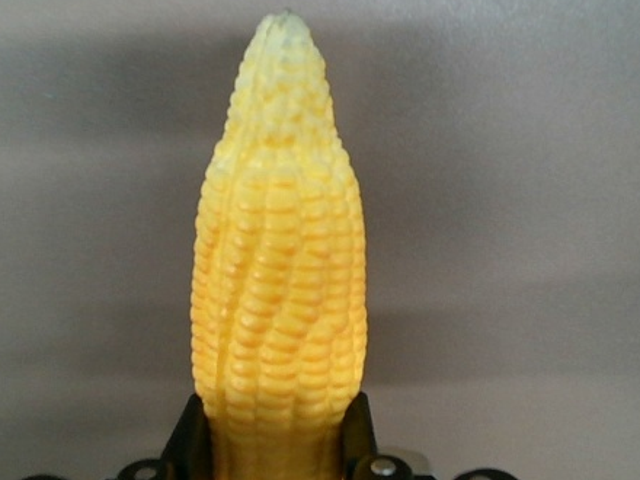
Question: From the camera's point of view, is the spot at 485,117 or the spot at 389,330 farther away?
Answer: I'd go with the spot at 389,330.

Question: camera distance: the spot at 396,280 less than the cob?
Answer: no

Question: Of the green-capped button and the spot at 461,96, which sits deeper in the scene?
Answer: There isn't a green-capped button in this view.

